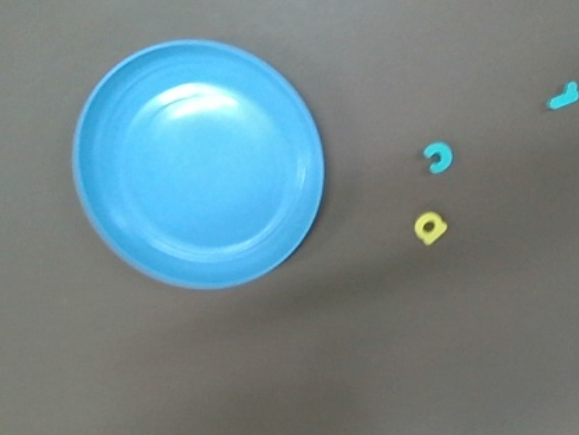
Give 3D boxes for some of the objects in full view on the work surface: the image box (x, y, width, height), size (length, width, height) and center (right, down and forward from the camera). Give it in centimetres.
blue plate: [74, 40, 250, 248], [19.4, 19.2, 2.1], [-7.0, -3.9, 45.6] cm

